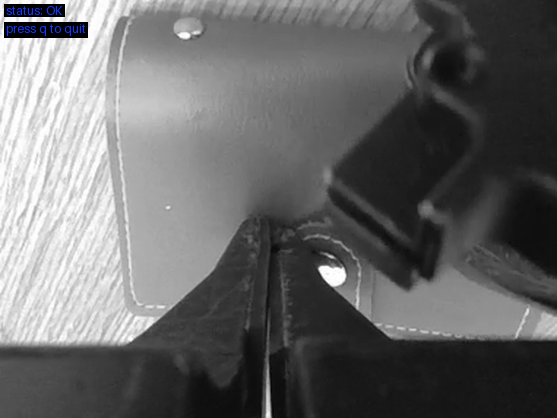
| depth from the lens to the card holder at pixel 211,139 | 0.139 meters |
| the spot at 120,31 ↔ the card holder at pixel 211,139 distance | 0.031 meters |
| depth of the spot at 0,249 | 0.188 meters |
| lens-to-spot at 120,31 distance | 0.136 meters |
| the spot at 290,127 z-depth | 0.137 meters |
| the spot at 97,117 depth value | 0.156 meters |
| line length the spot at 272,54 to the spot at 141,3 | 0.032 meters |
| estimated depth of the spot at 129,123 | 0.138 meters |
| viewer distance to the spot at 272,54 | 0.131 meters |
